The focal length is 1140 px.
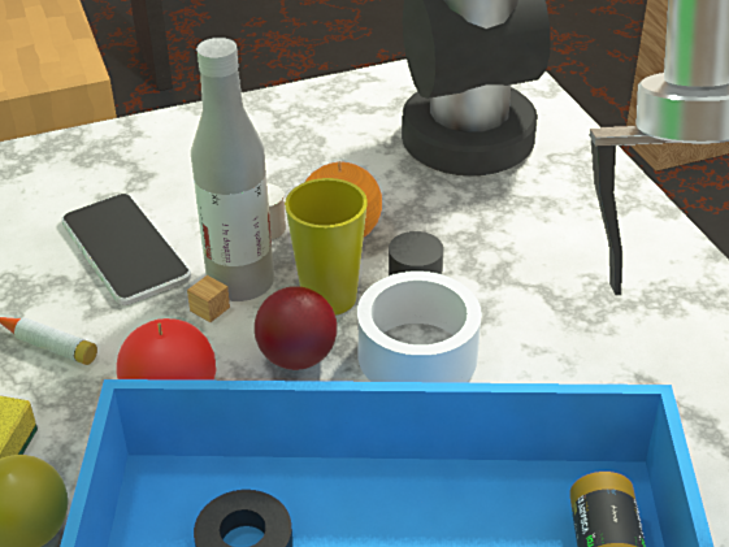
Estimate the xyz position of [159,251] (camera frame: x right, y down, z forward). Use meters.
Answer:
(-0.186, -0.020, 1.027)

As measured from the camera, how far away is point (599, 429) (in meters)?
0.824

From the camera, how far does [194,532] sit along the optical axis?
2.545 feet

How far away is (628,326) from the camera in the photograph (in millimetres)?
960

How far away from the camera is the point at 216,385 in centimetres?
80.8

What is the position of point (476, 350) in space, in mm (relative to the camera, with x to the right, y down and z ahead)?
(88, 60, 906)

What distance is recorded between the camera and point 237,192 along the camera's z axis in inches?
35.95

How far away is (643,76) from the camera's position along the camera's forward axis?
2.438 metres

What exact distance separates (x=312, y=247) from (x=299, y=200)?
0.050 meters

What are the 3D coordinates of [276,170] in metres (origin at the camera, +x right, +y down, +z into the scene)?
(-0.088, -0.102, 1.135)

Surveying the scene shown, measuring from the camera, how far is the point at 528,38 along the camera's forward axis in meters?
1.057

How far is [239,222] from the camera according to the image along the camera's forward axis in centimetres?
93.3

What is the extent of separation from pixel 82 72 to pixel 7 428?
1089 mm

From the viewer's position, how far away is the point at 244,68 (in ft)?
9.327
